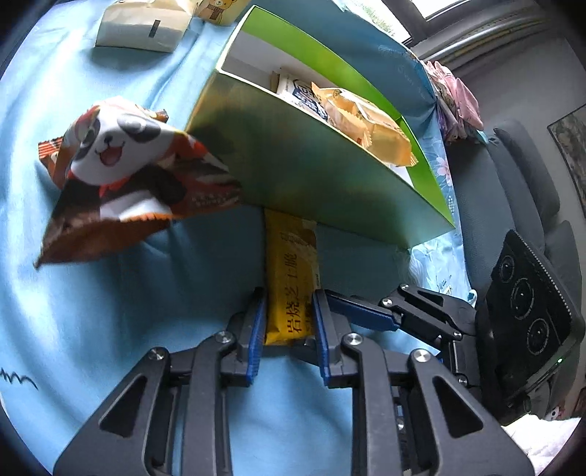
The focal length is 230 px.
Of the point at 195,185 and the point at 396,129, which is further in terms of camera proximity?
the point at 396,129

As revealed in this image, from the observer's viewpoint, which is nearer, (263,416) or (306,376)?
(263,416)

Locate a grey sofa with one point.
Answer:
(519,197)

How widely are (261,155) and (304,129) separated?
24 millimetres

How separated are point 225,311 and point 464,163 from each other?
3.356 feet

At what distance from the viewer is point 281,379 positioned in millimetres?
105

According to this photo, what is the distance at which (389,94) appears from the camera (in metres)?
0.480

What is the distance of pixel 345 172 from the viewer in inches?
4.61

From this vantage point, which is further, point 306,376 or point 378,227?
point 378,227

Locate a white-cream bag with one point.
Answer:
(143, 26)

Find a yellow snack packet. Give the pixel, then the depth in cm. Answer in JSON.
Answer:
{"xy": [289, 286], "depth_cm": 12.0}

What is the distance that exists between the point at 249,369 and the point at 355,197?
0.388ft

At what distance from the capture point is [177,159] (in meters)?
0.063

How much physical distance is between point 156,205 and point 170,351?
6.3 centimetres

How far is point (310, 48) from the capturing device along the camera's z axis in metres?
0.188

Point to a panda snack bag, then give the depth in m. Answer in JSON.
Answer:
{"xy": [128, 171], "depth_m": 0.052}

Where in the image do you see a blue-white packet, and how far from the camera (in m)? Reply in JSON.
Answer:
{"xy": [303, 95], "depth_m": 0.198}

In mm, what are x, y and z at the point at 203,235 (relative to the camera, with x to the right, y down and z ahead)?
(-49, -2, 112)

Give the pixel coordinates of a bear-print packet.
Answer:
(219,9)

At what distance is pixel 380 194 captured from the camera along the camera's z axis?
141 mm

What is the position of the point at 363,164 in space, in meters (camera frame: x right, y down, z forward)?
(0.037, -0.040, 0.111)

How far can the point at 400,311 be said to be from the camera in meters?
0.135

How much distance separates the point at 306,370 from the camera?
117 millimetres
